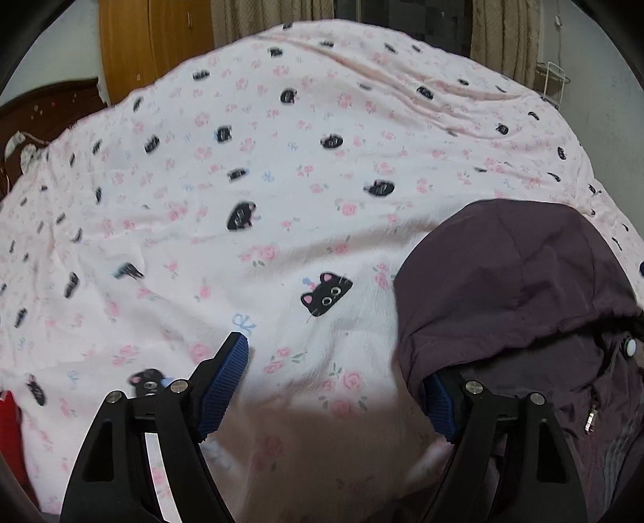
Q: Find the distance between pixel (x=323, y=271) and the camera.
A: About 15.6 cm.
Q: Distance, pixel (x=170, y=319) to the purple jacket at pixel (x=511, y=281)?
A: About 19.5 cm.
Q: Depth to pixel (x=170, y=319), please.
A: About 12.8 cm.
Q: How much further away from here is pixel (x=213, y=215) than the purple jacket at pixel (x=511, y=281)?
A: About 11.1 cm.
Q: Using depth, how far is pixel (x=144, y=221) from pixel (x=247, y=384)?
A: About 23.1 cm.
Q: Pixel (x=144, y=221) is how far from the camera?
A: About 22.4 cm.
